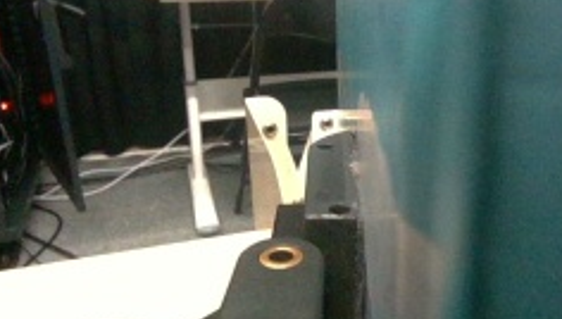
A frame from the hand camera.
- I'm checking: the surface at (x=465, y=205) further than 7cm from the camera? Answer in JSON.
- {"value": false}
- What is the depth value of the surface at (x=232, y=103), in centimeters? Answer in JSON.
- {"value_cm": 190}
- What distance separates the surface at (x=191, y=222) from the camera, in centimeters? Answer in JSON.
- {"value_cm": 169}
- Is the surface at (x=260, y=286) nearer to the camera than the surface at (x=182, y=186), or the other way round? Answer in JSON.
- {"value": "surface at (x=260, y=286)"}
- Along the viewing direction, how far away is the surface at (x=67, y=67), in centimeters? Answer in JSON.
- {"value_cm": 145}
